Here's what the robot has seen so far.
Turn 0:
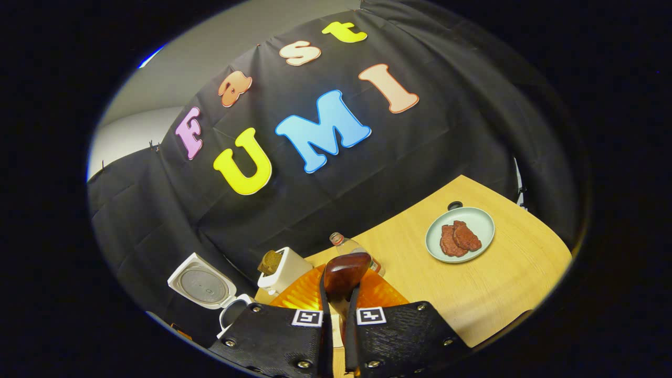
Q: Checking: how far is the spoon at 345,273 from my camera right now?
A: 9.3 cm.
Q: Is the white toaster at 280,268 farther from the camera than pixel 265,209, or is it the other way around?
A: Pixel 265,209.
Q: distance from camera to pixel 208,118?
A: 65.8 cm.
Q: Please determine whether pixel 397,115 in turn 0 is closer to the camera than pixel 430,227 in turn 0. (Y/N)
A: N.
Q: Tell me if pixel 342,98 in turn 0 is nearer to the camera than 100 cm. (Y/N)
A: Y.
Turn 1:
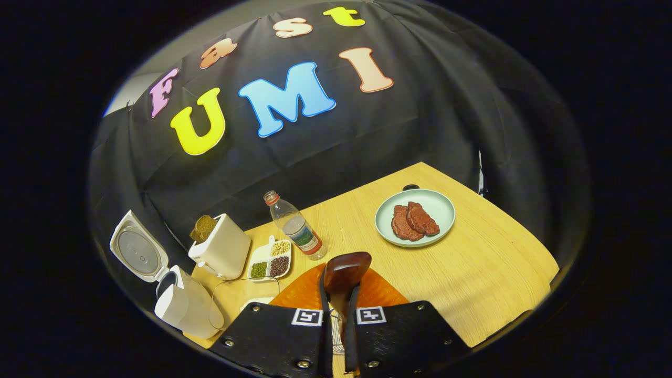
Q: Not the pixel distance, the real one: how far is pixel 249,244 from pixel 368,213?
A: 45.1 cm.
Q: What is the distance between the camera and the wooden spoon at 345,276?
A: 9.6 cm.
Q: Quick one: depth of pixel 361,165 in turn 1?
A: 69.5 cm.
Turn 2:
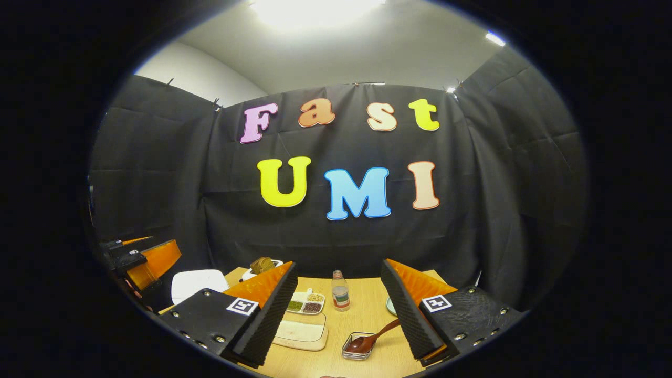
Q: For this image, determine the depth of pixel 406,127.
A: 91.5 cm.
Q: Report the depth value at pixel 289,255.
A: 87.3 cm.
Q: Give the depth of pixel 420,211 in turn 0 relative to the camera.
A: 58.9 cm.
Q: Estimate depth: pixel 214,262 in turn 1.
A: 34.4 cm.
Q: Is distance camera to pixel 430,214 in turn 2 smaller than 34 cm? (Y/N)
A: N.
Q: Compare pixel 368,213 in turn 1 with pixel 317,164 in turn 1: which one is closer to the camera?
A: Pixel 368,213 in turn 1.
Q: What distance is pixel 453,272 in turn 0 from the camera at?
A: 30.1 cm.
